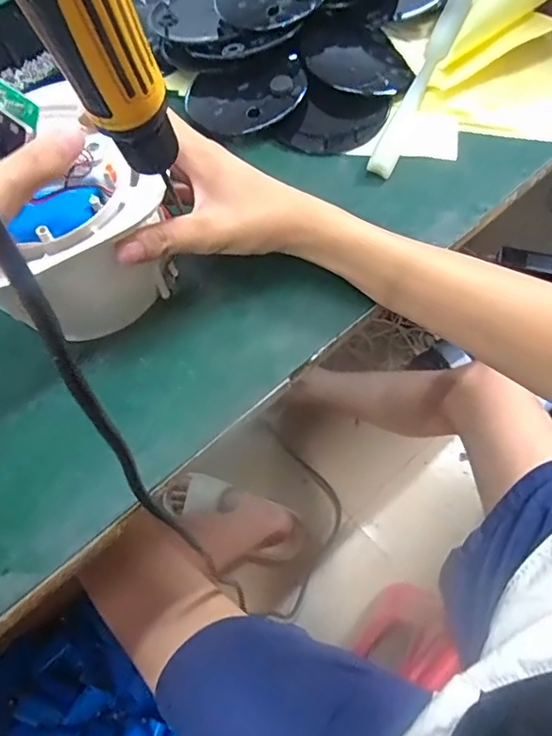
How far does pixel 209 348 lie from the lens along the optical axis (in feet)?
1.171

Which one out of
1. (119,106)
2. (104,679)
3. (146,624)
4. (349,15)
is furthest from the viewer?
(104,679)

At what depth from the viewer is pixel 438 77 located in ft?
1.411

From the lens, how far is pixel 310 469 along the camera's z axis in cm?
107.6

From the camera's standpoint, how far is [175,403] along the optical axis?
0.340m

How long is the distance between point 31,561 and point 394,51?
46.8 cm

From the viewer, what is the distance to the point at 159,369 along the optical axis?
0.351 m

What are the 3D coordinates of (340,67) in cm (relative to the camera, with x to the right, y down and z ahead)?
(5.5, -25.5, 44.7)

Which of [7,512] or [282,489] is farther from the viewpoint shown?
[282,489]

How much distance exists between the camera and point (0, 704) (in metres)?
0.763

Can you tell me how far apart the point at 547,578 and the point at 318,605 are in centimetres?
56.9

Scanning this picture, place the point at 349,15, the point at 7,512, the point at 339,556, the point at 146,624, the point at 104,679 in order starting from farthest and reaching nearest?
the point at 339,556 > the point at 104,679 > the point at 146,624 > the point at 349,15 > the point at 7,512

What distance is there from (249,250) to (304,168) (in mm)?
132

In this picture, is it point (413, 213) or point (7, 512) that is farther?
point (413, 213)

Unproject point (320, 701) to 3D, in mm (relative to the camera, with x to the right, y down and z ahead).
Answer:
(36, 277, 479)

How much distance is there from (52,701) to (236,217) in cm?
77.4

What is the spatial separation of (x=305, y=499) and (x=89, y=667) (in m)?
0.448

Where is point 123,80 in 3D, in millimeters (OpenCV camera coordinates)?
(-55, -104, 188)

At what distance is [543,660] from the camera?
1.546 ft

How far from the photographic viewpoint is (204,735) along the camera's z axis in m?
0.462

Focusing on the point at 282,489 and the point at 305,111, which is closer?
the point at 305,111

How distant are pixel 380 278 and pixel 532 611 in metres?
0.348

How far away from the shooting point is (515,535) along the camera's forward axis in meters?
0.563
